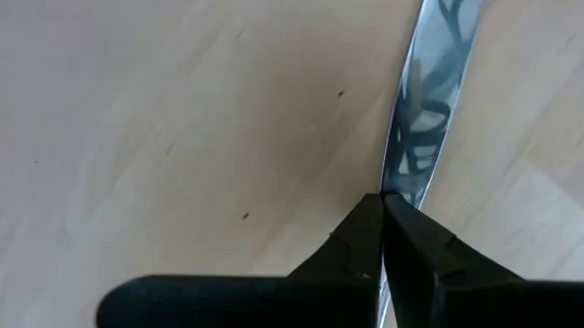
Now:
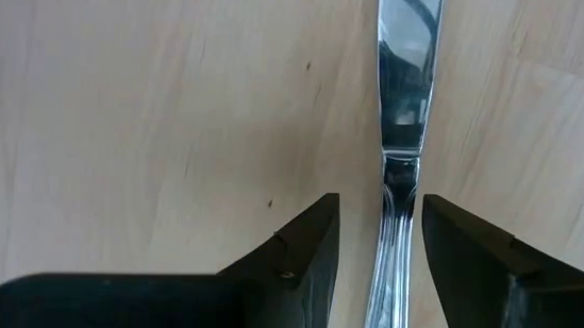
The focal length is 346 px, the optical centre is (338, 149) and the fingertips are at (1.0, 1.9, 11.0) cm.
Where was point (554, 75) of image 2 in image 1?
[548, 184]
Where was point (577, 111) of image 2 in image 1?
[558, 222]
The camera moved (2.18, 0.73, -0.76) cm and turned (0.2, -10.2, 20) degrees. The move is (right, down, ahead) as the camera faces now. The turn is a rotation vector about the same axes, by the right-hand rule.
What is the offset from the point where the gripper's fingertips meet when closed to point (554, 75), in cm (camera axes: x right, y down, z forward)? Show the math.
Match in image 1: (548, 184)
Lens distortion: small
Corrected for the turn = (548, 184) rotated by (-0.2, 10.2, -20) degrees = (642, 94)
Disparity in x = 642 - 554 = 88 px
Pixels from centre = 642 - 338 = 304 px
Depth = (focal length * move right - pixels from centre * move ahead) / disparity = (346 * 2.18 - 304 * (-0.76)) / 88 = (754.28 - (-231.04)) / 88 = 985.32 / 88 = 11.2 cm
Right of the camera = (x - centre x) * depth / focal length = (554 - 338) * 11.2 / 346 = 7.0 cm
Down from the camera = (y - centre y) * depth / focal length = (75 - 149) * 11.2 / 346 = -2.4 cm
Offset = (right, down, depth) - fingertips = (7.0, -2.4, 11.2) - (1.0, 1.9, 11.0) = (6.0, -4.3, 0.2) cm
Between the fingers? no
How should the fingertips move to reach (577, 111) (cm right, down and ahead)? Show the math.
Match in image 1: (558, 222)
Lens distortion: small
Corrected for the turn = (558, 222) rotated by (-0.2, 10.2, -20) degrees = (671, 131)
Disparity in x = 671 - 577 = 94 px
Pixels from centre = 671 - 338 = 333 px
Depth = (focal length * move right - pixels from centre * move ahead) / disparity = (346 * 2.18 - 333 * (-0.76)) / 94 = (754.28 - (-253.08)) / 94 = 1007.36 / 94 = 10.7 cm
Right of the camera = (x - centre x) * depth / focal length = (577 - 338) * 10.7 / 346 = 7.4 cm
Down from the camera = (y - centre y) * depth / focal length = (111 - 149) * 10.7 / 346 = -1.2 cm
Offset = (right, down, depth) - fingertips = (7.4, -1.2, 10.7) - (1.0, 1.9, 11.0) = (6.4, -3.1, -0.3) cm
Between the fingers? no
